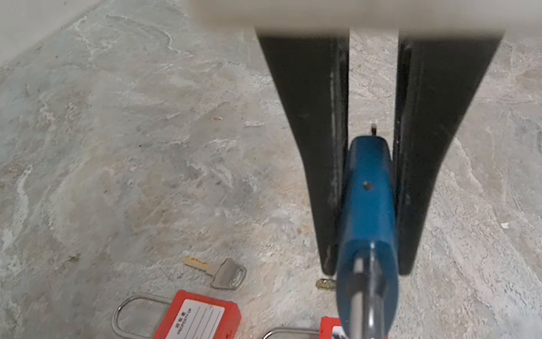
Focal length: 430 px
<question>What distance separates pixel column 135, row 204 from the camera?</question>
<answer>Approximately 0.426 m.</answer>
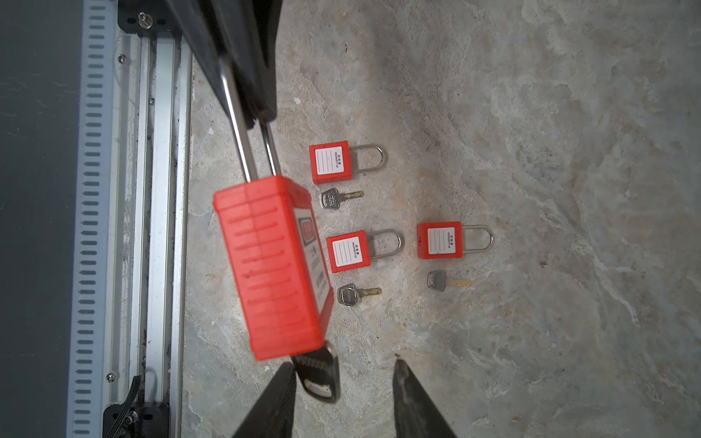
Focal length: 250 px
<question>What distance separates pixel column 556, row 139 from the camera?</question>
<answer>Approximately 0.299 m.</answer>
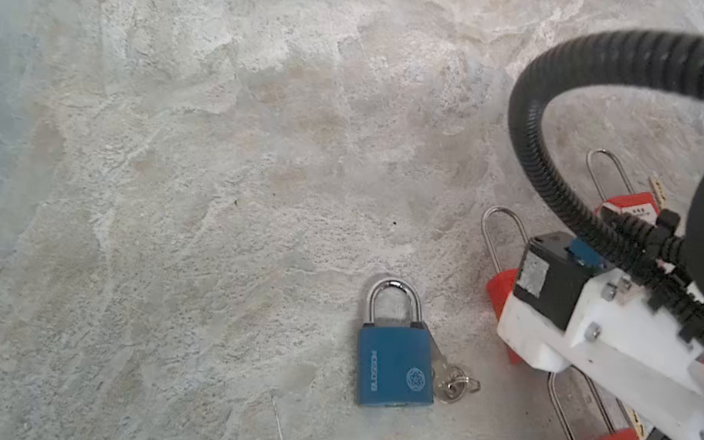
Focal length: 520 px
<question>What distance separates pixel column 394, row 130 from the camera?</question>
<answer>Approximately 0.338 m.</answer>
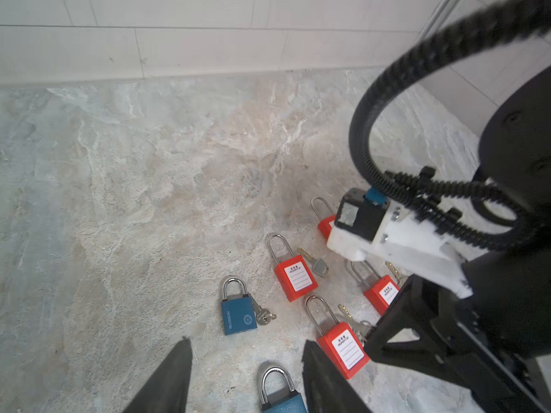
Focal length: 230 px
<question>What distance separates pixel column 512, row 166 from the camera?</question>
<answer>Approximately 0.109 m.</answer>
